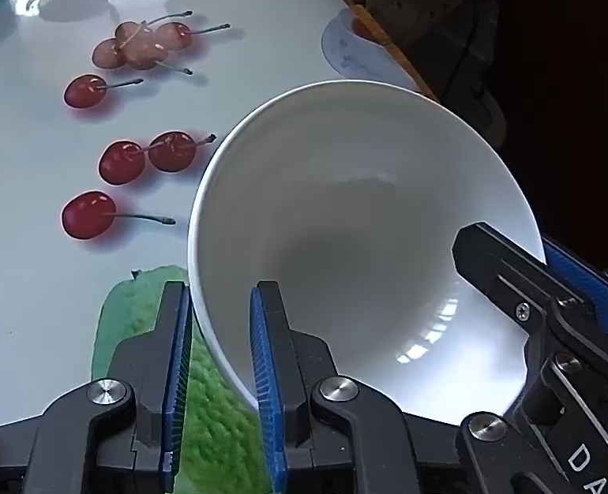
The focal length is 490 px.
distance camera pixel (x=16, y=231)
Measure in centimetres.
15.5 cm.
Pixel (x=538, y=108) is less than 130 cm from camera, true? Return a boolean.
True
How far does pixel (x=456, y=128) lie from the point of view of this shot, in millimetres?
151 mm.
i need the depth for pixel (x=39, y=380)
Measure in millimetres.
142 mm.
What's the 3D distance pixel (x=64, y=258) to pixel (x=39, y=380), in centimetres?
4.6 cm.
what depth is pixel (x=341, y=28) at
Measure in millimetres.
237 mm.
